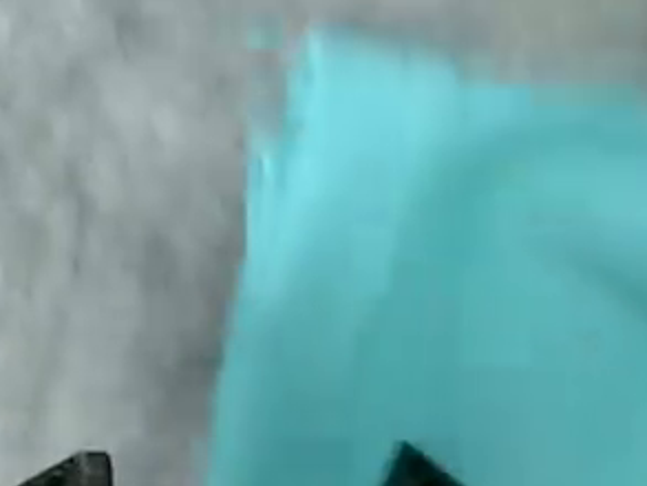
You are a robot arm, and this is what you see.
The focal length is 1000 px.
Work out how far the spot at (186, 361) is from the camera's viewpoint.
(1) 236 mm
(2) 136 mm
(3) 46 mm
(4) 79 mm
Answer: 2
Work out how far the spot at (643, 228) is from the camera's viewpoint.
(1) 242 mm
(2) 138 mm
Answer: 2
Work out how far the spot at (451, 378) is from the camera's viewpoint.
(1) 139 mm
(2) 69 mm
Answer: 1
